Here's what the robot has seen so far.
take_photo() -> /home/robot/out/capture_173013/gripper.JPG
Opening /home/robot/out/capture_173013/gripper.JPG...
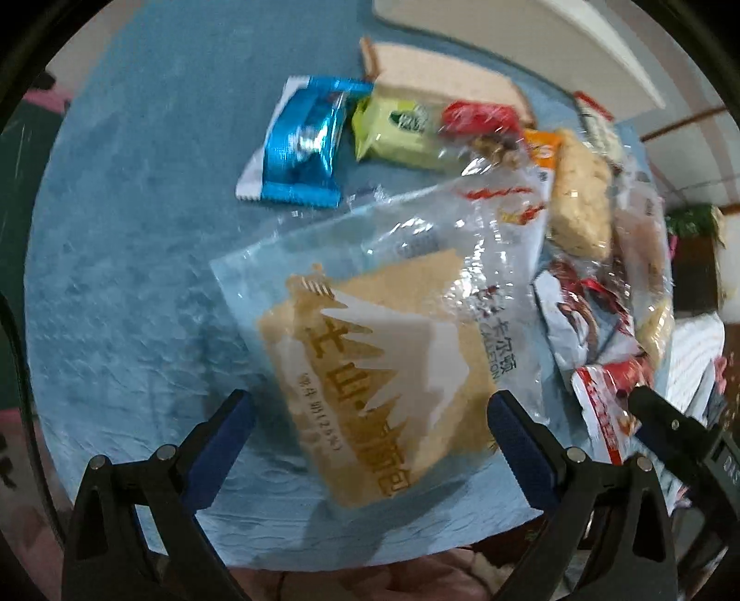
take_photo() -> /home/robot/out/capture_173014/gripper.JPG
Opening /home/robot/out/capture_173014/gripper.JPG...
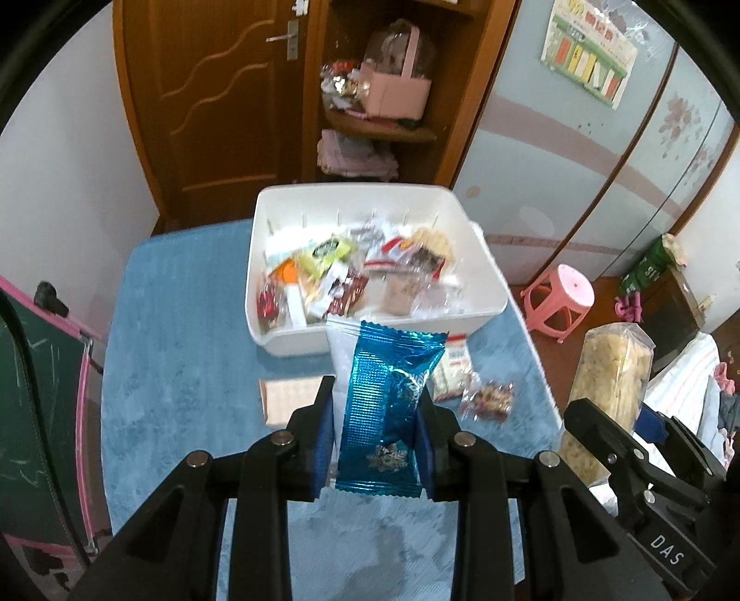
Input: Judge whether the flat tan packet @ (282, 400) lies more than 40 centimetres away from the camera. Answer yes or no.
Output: No.
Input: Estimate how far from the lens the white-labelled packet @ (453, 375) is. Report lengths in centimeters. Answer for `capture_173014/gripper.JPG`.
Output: 34.8
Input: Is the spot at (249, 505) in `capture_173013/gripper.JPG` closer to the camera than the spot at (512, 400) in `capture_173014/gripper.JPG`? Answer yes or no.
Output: Yes.
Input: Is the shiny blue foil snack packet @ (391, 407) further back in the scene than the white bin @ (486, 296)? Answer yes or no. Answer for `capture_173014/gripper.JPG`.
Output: No.
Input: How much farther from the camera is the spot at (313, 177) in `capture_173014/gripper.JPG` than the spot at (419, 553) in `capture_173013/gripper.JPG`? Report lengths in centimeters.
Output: 116.0
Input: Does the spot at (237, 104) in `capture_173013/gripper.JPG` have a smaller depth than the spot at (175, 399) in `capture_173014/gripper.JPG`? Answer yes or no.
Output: Yes.
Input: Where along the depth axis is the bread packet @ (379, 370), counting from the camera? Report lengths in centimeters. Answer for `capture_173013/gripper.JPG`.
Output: 12.6
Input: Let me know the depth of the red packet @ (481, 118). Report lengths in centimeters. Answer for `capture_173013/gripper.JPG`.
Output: 12.8
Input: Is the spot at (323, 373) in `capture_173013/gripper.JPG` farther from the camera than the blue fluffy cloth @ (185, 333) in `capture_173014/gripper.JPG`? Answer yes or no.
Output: No.
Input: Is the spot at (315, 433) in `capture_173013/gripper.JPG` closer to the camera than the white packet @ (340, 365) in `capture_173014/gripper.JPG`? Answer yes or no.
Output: No.
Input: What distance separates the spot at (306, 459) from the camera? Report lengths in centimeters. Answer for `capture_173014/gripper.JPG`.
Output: 7.1
